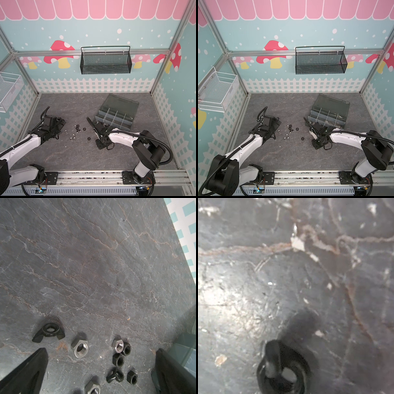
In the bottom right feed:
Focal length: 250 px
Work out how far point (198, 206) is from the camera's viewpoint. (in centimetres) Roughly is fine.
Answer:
9
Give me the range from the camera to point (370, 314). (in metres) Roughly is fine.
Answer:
0.09
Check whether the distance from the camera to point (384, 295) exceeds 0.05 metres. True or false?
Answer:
true
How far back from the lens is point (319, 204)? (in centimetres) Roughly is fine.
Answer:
8
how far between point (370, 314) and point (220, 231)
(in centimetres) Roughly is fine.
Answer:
6
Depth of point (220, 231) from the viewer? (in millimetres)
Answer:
87
